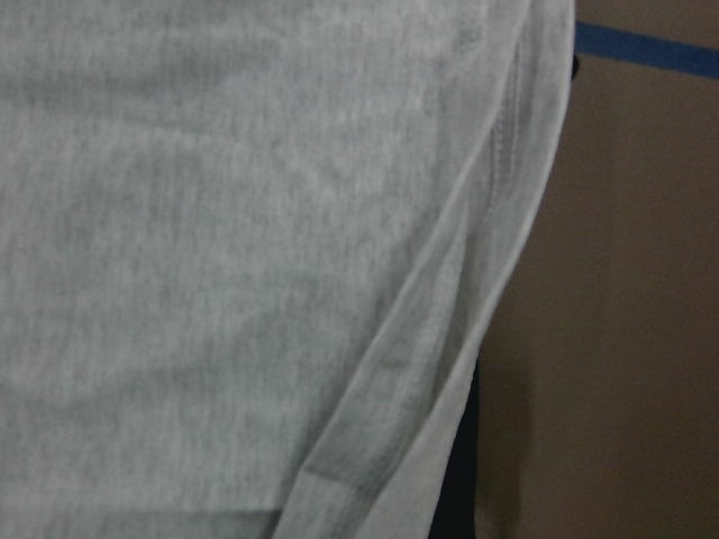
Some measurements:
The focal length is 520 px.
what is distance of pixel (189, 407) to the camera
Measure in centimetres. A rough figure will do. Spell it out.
fourteen centimetres

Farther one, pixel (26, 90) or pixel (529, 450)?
pixel (529, 450)

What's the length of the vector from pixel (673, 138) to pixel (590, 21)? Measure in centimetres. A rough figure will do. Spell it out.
five centimetres

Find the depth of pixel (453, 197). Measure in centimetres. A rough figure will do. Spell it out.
fifteen centimetres

